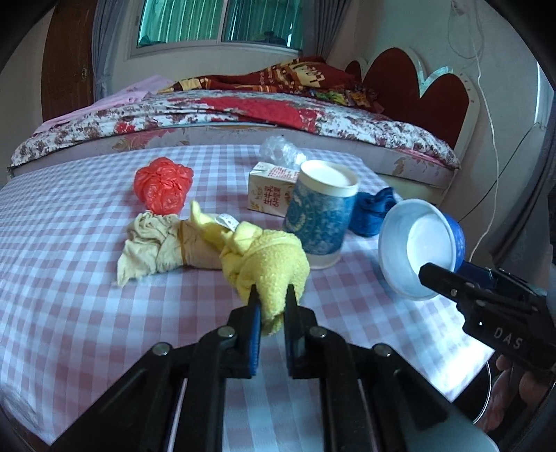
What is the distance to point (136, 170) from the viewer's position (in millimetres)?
314

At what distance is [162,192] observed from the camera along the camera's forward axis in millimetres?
206

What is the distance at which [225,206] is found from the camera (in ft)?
0.850

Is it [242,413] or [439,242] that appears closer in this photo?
[242,413]

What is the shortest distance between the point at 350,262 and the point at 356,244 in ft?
0.106

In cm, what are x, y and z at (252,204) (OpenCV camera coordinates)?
(-2.3, -3.9, 25.2)

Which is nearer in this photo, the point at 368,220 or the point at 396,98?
the point at 368,220

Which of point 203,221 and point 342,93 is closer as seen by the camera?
point 203,221

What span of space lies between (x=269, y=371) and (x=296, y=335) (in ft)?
0.245

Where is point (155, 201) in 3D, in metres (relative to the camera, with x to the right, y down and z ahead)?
(-0.122, -0.038, 0.199)

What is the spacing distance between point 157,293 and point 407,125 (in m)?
0.934

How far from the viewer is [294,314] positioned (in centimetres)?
8.6

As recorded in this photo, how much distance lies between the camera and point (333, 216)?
16.6cm

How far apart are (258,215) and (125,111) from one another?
1.635 ft

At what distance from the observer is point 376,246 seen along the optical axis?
234mm

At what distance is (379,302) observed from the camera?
17.4 cm

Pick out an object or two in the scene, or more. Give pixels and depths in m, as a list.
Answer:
- crumpled beige rag (156, 243): 0.158 m
- fluffy yellow cloth (268, 257): 0.121 m
- floral quilt (243, 111): 0.460 m
- small cream milk carton (269, 193): 0.238 m
- crinkled red plastic bag (163, 184): 0.214 m
- red heart-shaped headboard (424, 90): 0.749 m

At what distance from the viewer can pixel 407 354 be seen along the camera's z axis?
132 mm
